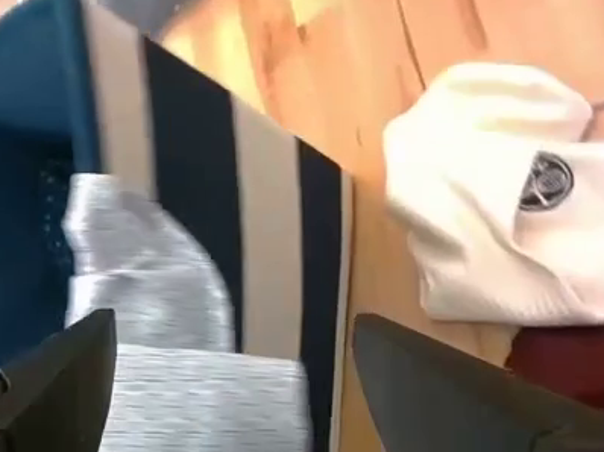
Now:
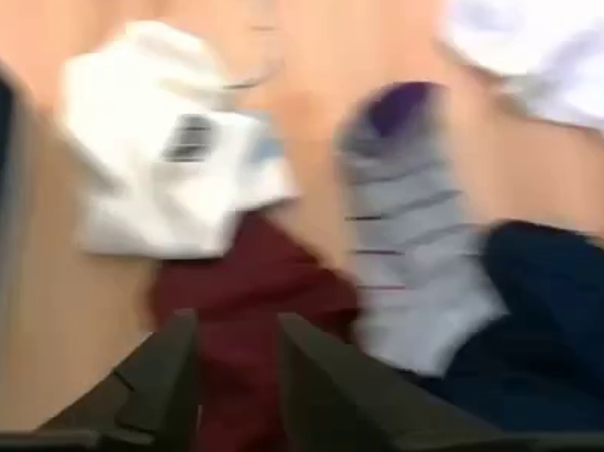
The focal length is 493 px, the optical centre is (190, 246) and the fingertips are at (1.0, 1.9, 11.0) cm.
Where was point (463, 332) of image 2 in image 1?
out of view
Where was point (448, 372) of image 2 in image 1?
out of view
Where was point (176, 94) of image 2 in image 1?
[513, 134]
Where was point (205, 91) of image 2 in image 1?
[552, 123]
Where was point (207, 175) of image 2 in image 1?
[574, 222]
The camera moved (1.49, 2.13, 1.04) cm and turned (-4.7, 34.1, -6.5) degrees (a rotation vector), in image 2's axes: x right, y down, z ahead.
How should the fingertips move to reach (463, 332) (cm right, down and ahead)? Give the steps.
Match in image 1: out of view, so can't triangulate
Depth ~ 27.3 cm
Right of the camera ~ 15.3 cm
Down from the camera ~ 4.8 cm
Offset = (right, down, depth) - fingertips = (15.3, 4.8, 27.3) - (1.0, 1.9, 11.0) = (14.3, 2.9, 16.3) cm
Would the fingertips close on that exact spot? no
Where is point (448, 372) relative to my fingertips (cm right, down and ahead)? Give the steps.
Match in image 1: out of view, so can't triangulate
Depth ~ 27.2 cm
Right of the camera ~ 14.4 cm
Down from the camera ~ 7.0 cm
Offset = (right, down, depth) - fingertips = (14.4, 7.0, 27.2) - (1.0, 1.9, 11.0) = (13.4, 5.1, 16.2) cm
Would the fingertips close on that exact spot? no
